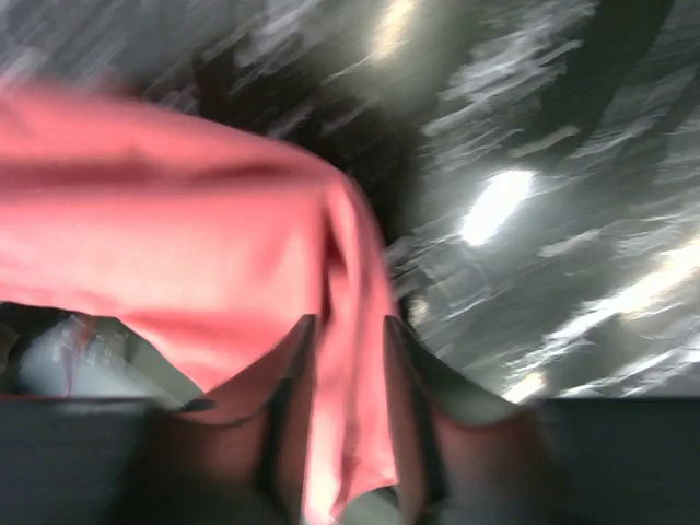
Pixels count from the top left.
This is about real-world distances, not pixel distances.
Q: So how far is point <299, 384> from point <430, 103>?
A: 13.7 cm
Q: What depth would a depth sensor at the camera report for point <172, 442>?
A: 3.8 cm
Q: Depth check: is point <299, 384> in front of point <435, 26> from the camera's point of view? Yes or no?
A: yes
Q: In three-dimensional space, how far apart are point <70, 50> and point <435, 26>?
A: 21.9 cm
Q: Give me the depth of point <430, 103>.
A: 18.1 cm
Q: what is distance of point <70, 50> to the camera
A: 25.0 cm
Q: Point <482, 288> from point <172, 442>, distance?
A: 20.1 cm
